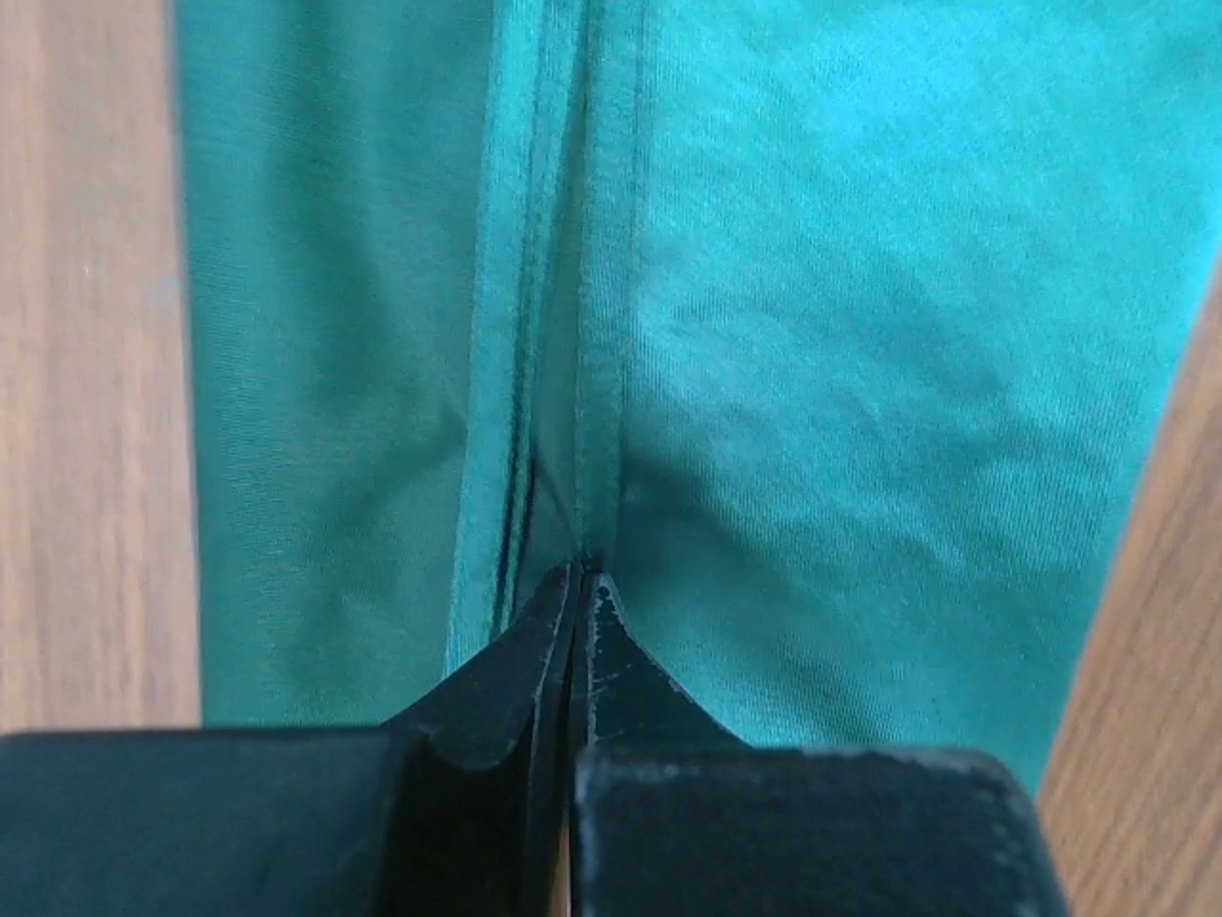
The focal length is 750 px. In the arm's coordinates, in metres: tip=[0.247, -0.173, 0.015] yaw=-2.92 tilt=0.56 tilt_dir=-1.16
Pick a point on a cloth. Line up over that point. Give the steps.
Cloth: at (783, 310)
Going straight down, the gripper lands at: (583, 583)
Offset right in the picture ≈ 0.036 m
Offset up in the picture ≈ 0.054 m
Picture right, in the arm's axes = (cos(yaw), sin(yaw)) = (cos(-2.92), sin(-2.92)) = (-0.976, -0.220)
Picture up, in the arm's axes = (-sin(yaw), cos(yaw)) = (0.220, -0.976)
Move = offset right · picture right + offset up · picture up = 0.036 · (-0.976, -0.220) + 0.054 · (0.220, -0.976) = (-0.023, -0.061) m
Target = tip + move = (0.247, -0.173) + (-0.023, -0.061) = (0.224, -0.234) m
Distance to move = √((-0.023)² + (-0.061)²) = 0.065 m
Already lined up (within 0.02 m)? 0.065 ≥ 0.02, so no
